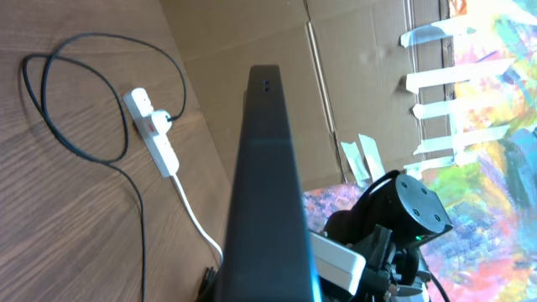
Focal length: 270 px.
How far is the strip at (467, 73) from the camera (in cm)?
86.6
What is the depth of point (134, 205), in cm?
52.6
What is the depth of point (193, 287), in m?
0.06
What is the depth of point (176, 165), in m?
0.67
